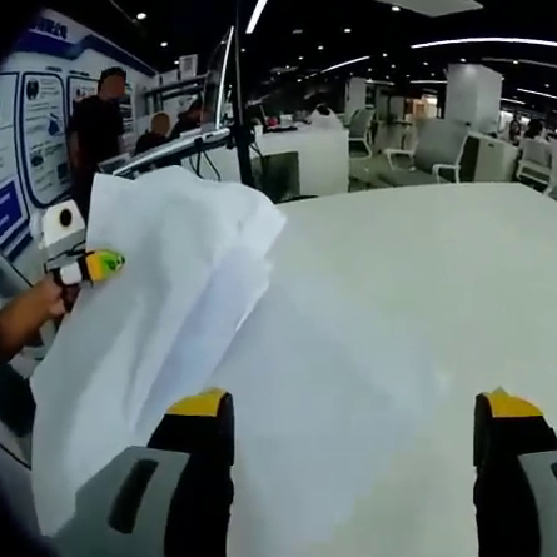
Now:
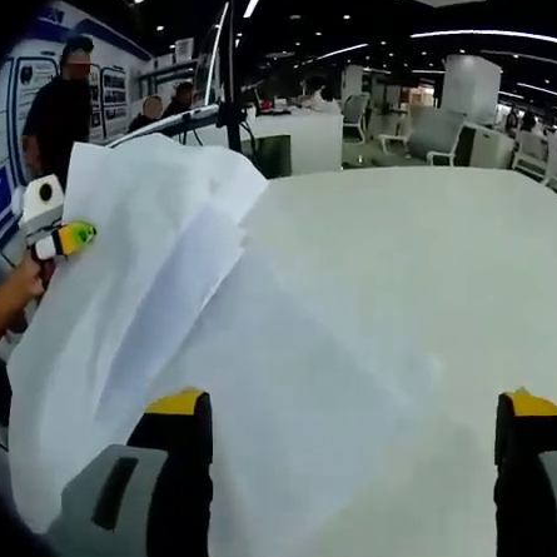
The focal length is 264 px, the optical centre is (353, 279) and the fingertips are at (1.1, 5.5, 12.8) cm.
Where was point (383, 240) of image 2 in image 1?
[394, 263]
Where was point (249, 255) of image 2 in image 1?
[272, 282]
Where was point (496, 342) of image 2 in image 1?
[496, 355]
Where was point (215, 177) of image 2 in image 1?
[240, 212]
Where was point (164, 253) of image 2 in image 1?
[198, 286]
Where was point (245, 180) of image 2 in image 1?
[266, 217]
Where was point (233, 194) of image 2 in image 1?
[255, 229]
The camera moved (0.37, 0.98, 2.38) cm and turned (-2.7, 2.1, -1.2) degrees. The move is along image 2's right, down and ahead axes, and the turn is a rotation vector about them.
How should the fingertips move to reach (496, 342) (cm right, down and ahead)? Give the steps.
In image 1: (496, 355)
Lens distortion: too large to triangulate
Depth ~ 18.2 cm
Right of the camera ~ 11.2 cm
Down from the camera ~ 5.0 cm
From the fingertips = (right, down, depth) - fingertips = (11.2, 5.0, 18.2) - (1.1, 5.5, 12.8) = (10.1, -0.5, 5.4) cm
Between the fingers? no
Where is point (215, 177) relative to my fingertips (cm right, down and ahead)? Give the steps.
In image 1: (240, 212)
Lens distortion: too large to triangulate
Depth ~ 16.7 cm
Right of the camera ~ -10.3 cm
Down from the camera ~ -7.6 cm
From the fingertips = (right, down, depth) - fingertips = (-10.3, -7.6, 16.7) - (1.1, 5.5, 12.8) = (-11.4, -13.1, 3.9) cm
Between the fingers? no
